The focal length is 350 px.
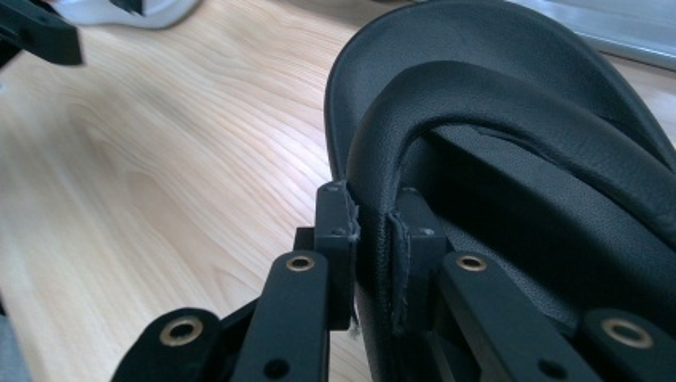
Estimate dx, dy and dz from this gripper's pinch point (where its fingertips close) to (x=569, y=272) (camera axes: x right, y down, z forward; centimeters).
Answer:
(6.9, 2.1, 0.2)

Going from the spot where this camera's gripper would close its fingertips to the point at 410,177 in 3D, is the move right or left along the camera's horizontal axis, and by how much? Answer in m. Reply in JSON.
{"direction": "right", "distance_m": 0.022}

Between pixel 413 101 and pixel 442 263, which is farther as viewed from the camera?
pixel 413 101

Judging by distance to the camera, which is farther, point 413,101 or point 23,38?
point 23,38

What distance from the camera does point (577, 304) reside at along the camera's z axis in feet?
0.370

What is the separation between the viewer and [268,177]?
23.1cm

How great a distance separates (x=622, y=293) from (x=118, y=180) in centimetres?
31.3

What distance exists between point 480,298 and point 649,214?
5.9cm

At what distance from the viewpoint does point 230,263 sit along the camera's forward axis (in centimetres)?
21.1

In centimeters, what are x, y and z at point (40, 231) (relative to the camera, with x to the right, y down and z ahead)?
(-23.7, 3.3, 27.5)

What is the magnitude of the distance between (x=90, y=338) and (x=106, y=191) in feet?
0.366

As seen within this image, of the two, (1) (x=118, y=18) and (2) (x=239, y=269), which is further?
(1) (x=118, y=18)

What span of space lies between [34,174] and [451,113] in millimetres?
375

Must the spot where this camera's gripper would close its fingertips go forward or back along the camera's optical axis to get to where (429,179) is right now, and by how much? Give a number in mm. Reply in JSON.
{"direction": "forward", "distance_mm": 27}

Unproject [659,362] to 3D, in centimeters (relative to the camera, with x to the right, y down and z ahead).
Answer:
(4.6, 2.5, 4.9)

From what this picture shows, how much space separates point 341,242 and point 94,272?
0.786ft

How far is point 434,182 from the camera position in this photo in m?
0.139

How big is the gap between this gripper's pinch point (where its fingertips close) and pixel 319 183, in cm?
10.7

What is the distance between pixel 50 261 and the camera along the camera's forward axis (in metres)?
0.257

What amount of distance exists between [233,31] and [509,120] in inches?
11.67

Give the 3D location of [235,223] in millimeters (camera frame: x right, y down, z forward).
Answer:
(-65, 21, 222)

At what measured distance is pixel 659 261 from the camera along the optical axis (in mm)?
95

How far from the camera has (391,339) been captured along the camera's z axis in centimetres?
8.3

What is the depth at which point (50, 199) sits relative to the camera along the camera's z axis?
28.9cm

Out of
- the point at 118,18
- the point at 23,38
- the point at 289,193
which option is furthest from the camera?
the point at 118,18

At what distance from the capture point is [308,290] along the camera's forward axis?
0.063m

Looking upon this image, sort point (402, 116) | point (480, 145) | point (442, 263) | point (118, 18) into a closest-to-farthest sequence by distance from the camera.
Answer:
point (442, 263)
point (402, 116)
point (480, 145)
point (118, 18)
